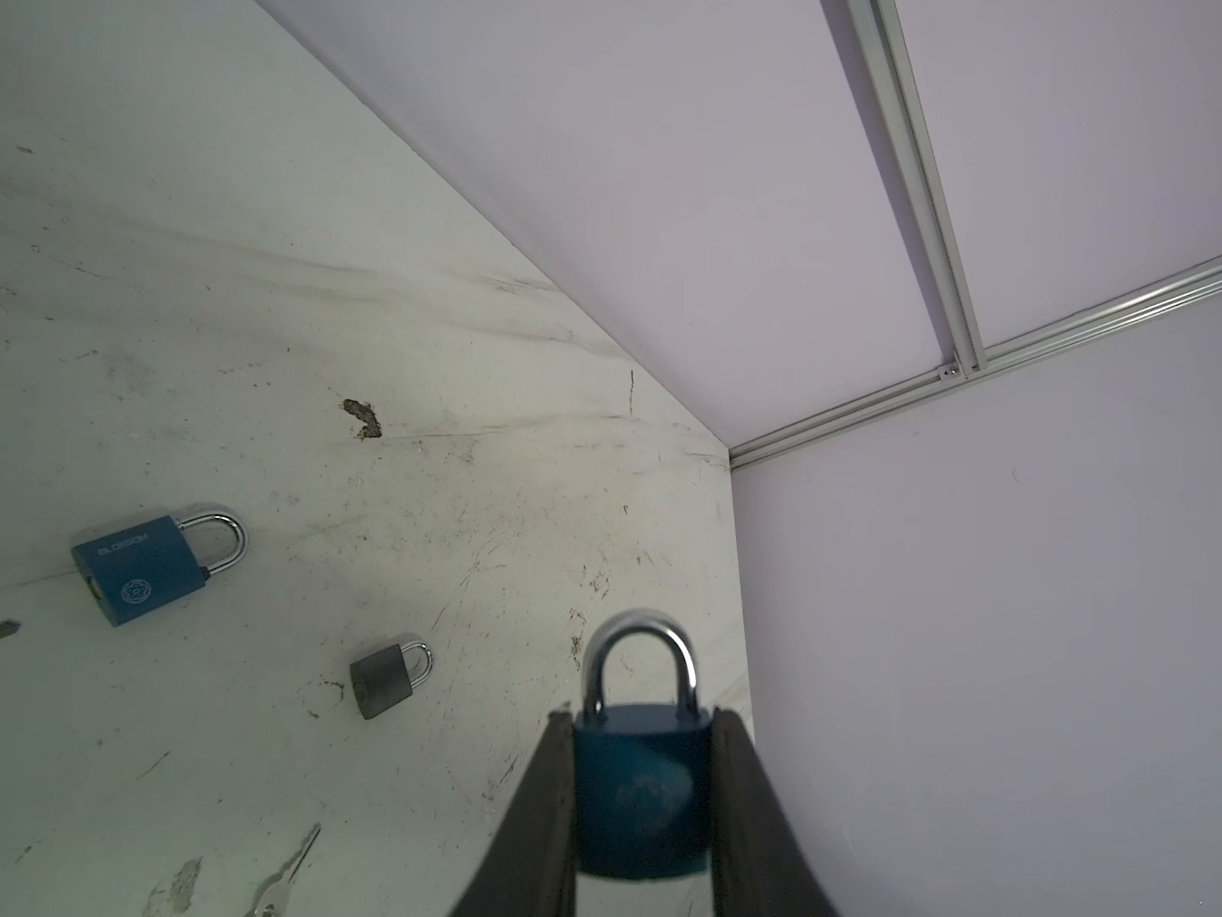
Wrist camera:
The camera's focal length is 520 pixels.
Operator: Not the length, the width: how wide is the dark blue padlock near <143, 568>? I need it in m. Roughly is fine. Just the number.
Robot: 0.04
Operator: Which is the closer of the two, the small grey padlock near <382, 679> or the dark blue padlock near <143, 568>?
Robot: dark blue padlock
